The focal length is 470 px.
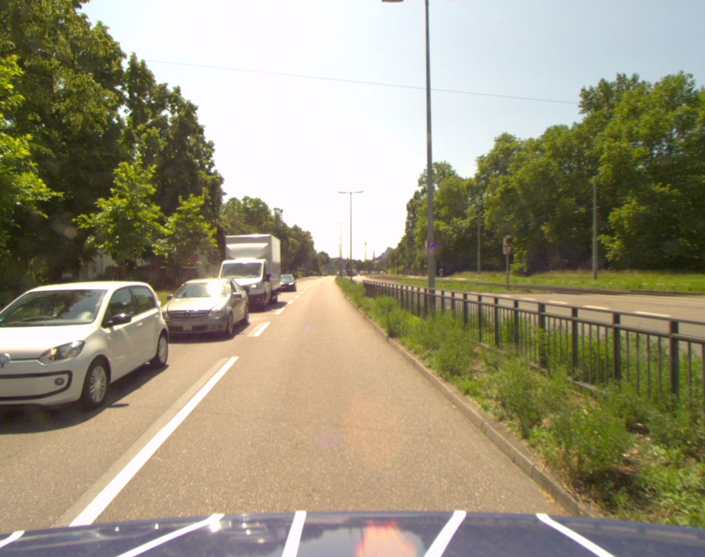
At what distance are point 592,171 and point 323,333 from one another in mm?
63404

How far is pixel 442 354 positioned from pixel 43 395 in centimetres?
529

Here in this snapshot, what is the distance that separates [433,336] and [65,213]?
790 inches

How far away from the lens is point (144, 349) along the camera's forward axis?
6702 millimetres

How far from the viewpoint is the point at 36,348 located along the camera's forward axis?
4878mm

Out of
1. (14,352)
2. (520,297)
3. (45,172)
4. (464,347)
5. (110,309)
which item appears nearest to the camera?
(14,352)

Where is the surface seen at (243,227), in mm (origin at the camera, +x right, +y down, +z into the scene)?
(-13937, -6264, 57374)

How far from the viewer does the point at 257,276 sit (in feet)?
63.4

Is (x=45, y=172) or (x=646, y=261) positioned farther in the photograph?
(x=646, y=261)

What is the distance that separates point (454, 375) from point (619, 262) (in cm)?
5913

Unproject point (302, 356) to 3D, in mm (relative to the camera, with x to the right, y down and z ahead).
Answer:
(-1055, 1540, 9261)

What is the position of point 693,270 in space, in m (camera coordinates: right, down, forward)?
(35.65, -0.89, 54.66)

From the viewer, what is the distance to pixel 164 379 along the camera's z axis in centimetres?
722

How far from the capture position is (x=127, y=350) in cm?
604

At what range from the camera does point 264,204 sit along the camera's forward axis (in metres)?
63.0

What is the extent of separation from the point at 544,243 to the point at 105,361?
69.0m

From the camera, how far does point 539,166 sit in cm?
6535

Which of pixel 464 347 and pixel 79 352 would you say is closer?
pixel 79 352

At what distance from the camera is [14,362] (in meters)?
4.65

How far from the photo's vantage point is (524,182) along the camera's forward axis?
68830 millimetres

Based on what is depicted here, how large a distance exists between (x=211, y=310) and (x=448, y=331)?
546 cm

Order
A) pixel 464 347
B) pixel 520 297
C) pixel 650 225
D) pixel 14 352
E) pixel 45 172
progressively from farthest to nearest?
1. pixel 650 225
2. pixel 520 297
3. pixel 45 172
4. pixel 464 347
5. pixel 14 352

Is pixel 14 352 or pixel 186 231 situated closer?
pixel 14 352
